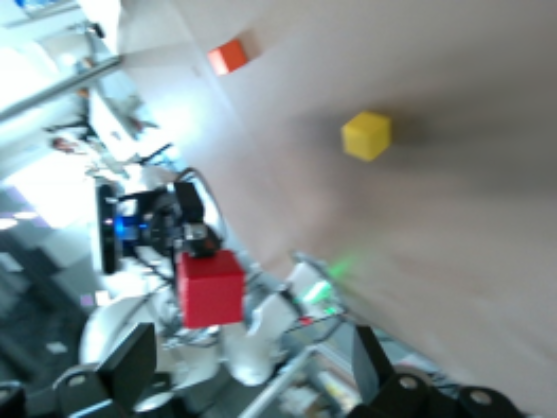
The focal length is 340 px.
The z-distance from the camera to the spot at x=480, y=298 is 22.7 inches.
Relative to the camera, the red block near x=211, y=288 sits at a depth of 12.0 inches.
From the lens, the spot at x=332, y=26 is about 18.6 inches away.
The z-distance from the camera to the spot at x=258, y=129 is 32.1 inches.
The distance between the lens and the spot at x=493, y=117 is 14.9 inches.
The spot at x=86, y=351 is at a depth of 29.1 inches.
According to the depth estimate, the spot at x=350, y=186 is 26.5 inches from the camera.
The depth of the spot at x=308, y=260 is 43.1 inches.
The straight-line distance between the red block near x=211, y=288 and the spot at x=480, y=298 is 19.6 inches.
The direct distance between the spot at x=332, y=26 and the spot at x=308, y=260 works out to 29.6 inches.
